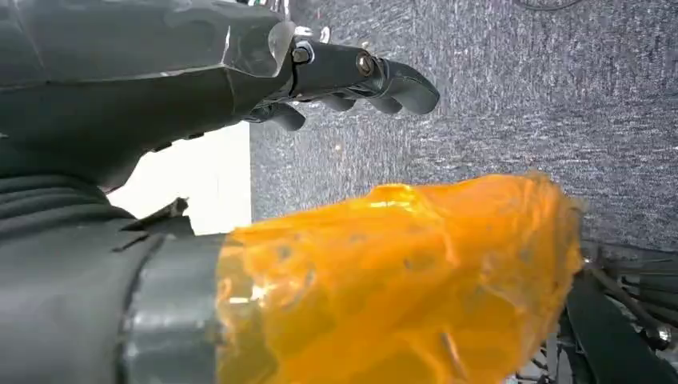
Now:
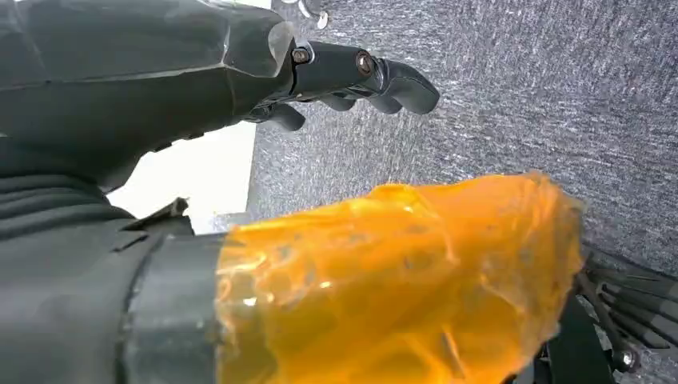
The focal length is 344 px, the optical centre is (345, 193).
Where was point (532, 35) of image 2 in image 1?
[483, 67]
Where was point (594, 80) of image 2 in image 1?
[548, 91]
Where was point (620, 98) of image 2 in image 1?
[575, 101]
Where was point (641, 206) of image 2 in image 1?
[630, 191]
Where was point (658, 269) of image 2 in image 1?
[669, 249]
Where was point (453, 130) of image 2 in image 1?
[436, 165]
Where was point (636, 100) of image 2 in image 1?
[589, 99]
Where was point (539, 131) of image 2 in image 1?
[514, 146]
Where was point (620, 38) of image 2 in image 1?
[558, 52]
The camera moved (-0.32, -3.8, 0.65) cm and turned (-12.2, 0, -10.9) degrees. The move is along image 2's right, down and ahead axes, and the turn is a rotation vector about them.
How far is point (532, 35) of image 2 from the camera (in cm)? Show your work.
In image 1: (483, 67)
Lens distortion: small
Without the rotation = (483, 67) rotated by (12.2, 0, 10.9) degrees = (528, 9)
Parallax in y = 9 - 35 = -26 px
Pixels from centre = 9 - 193 = -184 px
Depth = (focal length * move down - pixels from centre * move ahead) / parallax = (344 * (-3.8) - (-184) * 0.65) / (-26) = (-1307.2 - (-119.6)) / (-26) = -1187.6 / (-26) = 45.7 cm
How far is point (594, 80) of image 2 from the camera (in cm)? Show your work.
In image 1: (548, 91)
Lens distortion: small
Without the rotation = (548, 91) rotated by (12.2, 0, 10.9) degrees = (588, 51)
Parallax in y = 51 - 80 = -29 px
Pixels from centre = 51 - 193 = -142 px
Depth = (focal length * move down - pixels from centre * move ahead) / parallax = (344 * (-3.8) - (-142) * 0.65) / (-29) = (-1307.2 - (-92.3)) / (-29) = -1214.9 / (-29) = 41.9 cm
